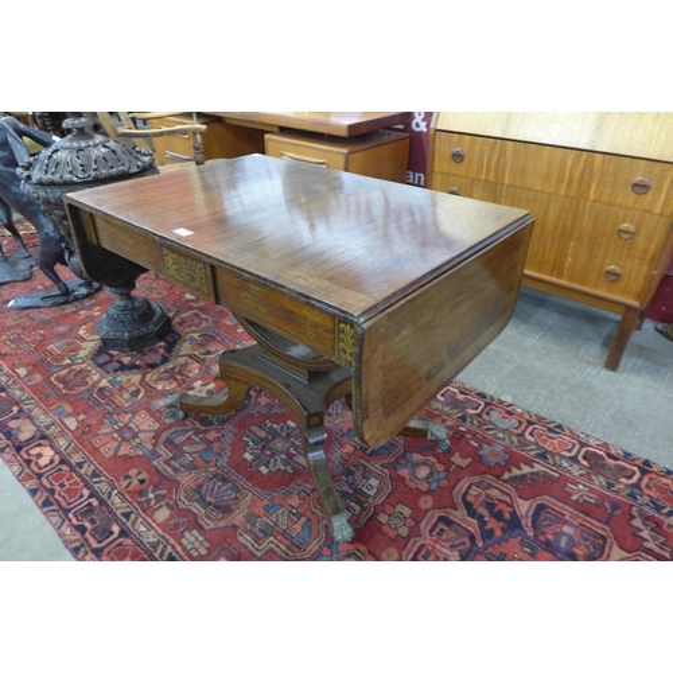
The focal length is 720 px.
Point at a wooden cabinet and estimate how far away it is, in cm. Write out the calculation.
Pixel: (346, 152)
Endpoints: (265, 144), (408, 158)
Apparent size = sqrt((408 - 265)^2 + (158 - 144)^2) = 144 px
Real size ≈ 51.7 cm
Distance from the camera = focal length * real size / apparent size = 720 * 51.7 / 144 = 258.5 cm
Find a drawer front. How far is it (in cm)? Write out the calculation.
Pixel: (304, 152)
Endpoints: (265, 143), (345, 163)
Apparent size = sqrt((345 - 265)^2 + (163 - 143)^2) = 82 px
Real size ≈ 29.5 cm
Distance from the camera = focal length * real size / apparent size = 720 * 29.5 / 82 = 259.0 cm
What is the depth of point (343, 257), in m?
1.502
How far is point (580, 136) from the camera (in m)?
2.056
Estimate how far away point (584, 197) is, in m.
2.105
